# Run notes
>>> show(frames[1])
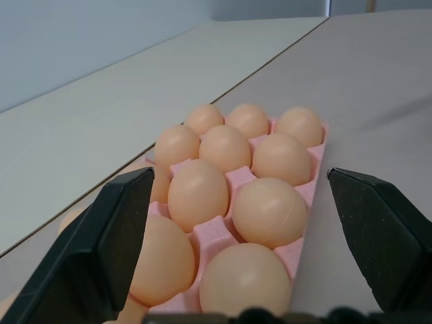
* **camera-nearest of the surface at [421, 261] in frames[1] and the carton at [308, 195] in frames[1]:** the surface at [421, 261] in frames[1]
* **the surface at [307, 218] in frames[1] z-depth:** 14 cm
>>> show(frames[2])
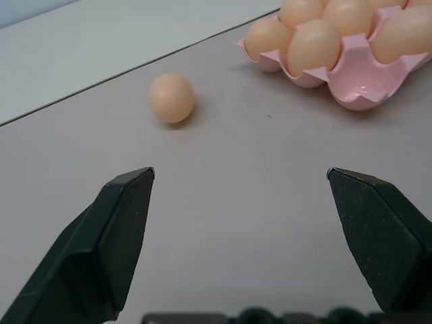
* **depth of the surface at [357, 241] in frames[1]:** 8 cm
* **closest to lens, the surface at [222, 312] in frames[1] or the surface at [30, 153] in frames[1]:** the surface at [222, 312] in frames[1]
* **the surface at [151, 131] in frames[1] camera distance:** 32 cm
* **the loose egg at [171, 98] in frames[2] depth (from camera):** 21 cm
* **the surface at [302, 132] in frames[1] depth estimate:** 20 cm
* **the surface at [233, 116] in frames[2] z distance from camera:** 22 cm
